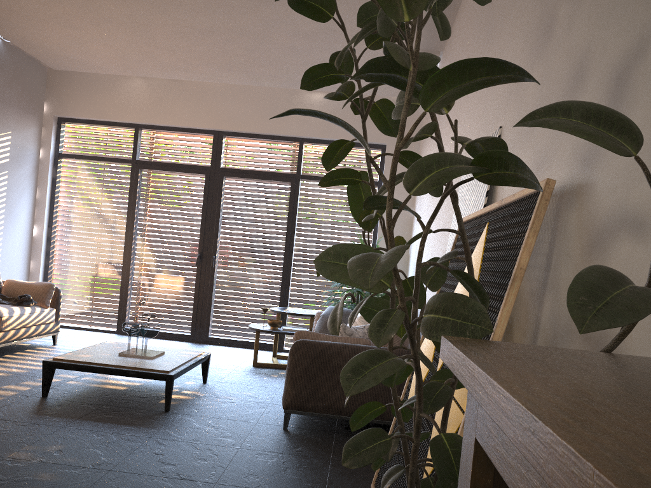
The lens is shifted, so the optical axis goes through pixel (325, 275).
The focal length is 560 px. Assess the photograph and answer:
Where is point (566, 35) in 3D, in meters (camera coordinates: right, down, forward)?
(0.82, -0.81, 1.91)

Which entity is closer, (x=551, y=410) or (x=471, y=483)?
(x=551, y=410)

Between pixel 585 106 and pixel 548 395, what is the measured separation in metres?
0.54

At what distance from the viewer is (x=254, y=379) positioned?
5817 millimetres

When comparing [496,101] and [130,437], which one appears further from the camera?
[130,437]

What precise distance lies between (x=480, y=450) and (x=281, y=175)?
23.0 feet

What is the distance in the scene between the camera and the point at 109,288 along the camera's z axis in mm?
7862

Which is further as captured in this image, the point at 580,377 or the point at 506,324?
the point at 506,324

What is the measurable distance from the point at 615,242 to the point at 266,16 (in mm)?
4479

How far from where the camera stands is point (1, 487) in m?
2.80

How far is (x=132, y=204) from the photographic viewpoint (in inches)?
305

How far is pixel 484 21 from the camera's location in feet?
11.6

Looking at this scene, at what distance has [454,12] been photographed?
16.1ft

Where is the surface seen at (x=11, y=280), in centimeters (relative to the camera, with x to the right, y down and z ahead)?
(-359, 6, 642)

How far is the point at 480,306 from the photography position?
99 centimetres

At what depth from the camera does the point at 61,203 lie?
789 cm

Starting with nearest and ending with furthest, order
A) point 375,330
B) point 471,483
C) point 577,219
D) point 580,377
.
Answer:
point 580,377
point 471,483
point 375,330
point 577,219

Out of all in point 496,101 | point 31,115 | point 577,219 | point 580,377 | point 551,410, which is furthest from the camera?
point 31,115

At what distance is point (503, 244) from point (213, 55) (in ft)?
16.7

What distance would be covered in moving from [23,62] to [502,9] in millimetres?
6473

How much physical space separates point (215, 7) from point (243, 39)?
0.69 m

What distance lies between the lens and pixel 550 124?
0.85m

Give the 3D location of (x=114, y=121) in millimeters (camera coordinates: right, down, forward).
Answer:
(-2906, -2108, 7739)
